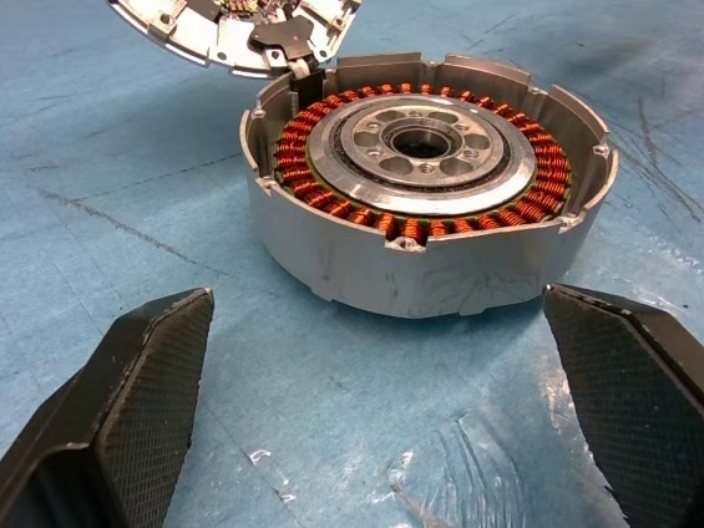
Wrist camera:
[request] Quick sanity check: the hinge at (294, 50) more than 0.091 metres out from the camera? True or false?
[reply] true
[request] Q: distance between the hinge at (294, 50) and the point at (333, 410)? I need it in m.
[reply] 0.109 metres
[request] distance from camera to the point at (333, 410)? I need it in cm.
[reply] 10.5 centimetres
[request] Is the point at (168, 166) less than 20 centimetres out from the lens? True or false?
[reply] true
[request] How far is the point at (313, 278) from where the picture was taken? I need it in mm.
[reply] 117 millimetres
